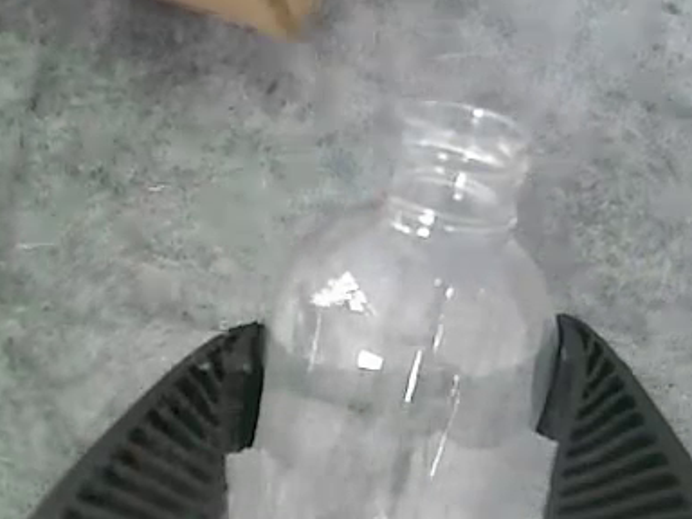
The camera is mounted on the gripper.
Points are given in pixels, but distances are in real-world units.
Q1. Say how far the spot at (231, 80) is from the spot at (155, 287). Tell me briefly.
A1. Straight line: 0.058 meters.

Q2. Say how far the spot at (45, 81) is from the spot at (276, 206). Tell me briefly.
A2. Straight line: 0.071 meters.

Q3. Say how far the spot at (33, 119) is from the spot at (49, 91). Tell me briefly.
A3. Straight line: 0.009 meters.

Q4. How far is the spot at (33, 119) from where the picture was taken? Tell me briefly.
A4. 0.223 meters.

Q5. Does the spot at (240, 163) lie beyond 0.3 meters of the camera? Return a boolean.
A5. false

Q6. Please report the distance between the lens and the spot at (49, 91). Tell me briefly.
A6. Approximately 0.223 meters.

